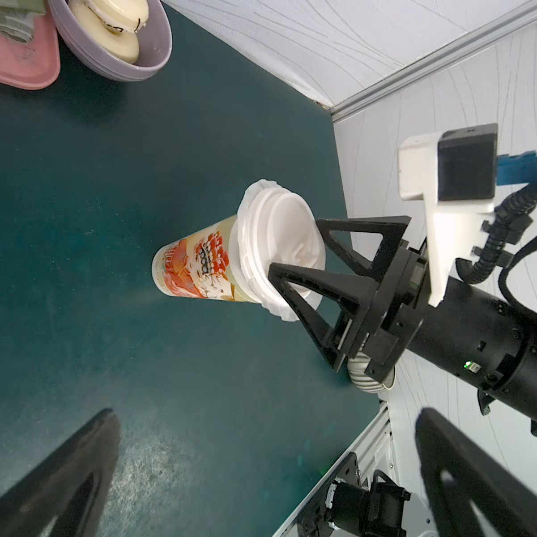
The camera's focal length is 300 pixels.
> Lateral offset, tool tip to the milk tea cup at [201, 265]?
60mm left
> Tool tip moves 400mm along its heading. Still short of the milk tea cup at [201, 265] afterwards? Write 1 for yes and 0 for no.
0
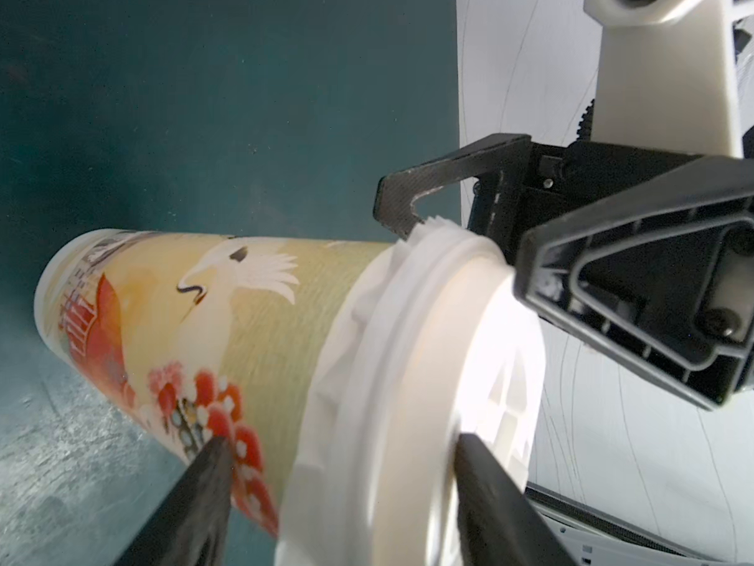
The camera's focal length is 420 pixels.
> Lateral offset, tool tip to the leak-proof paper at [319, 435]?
4mm left
